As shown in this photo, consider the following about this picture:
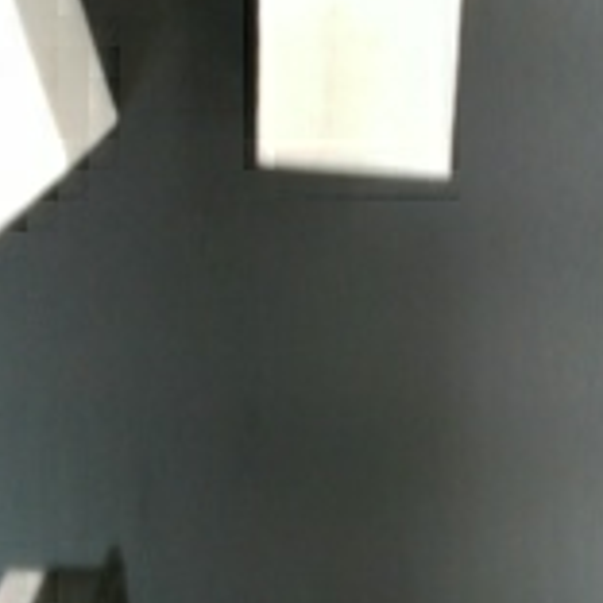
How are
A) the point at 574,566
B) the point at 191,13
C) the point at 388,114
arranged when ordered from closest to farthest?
the point at 388,114 < the point at 191,13 < the point at 574,566

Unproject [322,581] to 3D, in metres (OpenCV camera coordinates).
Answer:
(0.005, 0.036, 0.141)

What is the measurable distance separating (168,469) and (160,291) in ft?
0.074

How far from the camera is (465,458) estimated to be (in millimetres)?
138

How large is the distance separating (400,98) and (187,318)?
5.7 centimetres

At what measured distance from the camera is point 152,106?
12.2 centimetres

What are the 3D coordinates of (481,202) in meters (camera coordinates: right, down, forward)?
(0.038, -0.012, 0.128)

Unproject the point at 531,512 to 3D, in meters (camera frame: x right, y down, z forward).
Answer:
(0.054, 0.028, 0.141)

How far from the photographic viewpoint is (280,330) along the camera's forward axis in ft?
0.429

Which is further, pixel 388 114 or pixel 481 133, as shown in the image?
pixel 481 133

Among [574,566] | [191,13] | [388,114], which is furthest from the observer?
[574,566]

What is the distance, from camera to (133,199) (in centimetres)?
12.5

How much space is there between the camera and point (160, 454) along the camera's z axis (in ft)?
0.440

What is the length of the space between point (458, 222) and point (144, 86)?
0.216ft

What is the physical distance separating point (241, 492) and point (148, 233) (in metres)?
0.038

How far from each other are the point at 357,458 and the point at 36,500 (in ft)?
0.225

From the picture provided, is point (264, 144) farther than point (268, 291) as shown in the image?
No

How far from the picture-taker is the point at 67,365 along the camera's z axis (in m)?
0.130

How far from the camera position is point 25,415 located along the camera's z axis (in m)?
0.131

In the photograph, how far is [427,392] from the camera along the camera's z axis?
0.442 feet

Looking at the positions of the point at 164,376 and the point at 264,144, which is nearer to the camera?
the point at 264,144

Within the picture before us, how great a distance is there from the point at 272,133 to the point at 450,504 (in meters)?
0.072

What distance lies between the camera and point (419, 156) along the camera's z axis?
9.5 centimetres
